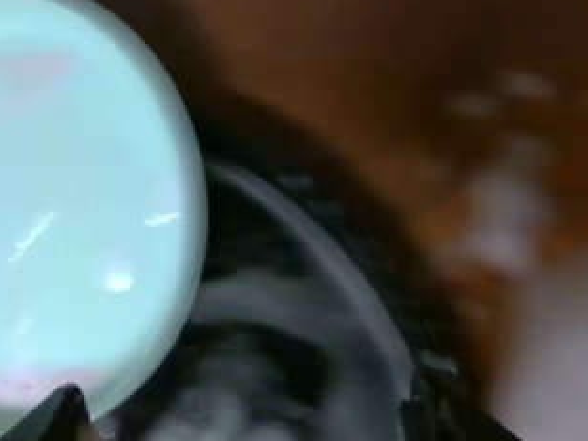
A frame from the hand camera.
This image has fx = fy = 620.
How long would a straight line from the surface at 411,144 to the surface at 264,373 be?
4.1 in

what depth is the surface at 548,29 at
9.5 in

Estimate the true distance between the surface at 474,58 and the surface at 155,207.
5.3 in

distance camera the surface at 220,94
10.3 in

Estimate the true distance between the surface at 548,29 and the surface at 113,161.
6.9 in

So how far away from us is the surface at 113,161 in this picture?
9.5 in

